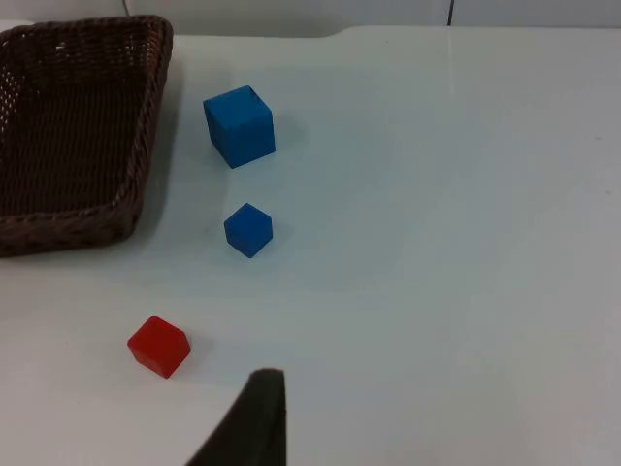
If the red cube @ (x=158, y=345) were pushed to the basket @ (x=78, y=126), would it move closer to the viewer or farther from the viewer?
Farther.
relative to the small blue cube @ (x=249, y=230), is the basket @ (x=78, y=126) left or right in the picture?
Left.
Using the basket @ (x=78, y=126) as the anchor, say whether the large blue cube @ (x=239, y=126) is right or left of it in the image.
Right.
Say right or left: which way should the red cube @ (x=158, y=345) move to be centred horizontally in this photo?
Right.
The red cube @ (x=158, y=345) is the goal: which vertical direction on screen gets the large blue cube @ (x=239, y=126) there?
Down.
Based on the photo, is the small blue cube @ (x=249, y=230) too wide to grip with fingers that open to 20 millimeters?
Yes.
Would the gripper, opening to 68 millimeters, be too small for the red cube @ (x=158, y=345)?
No.
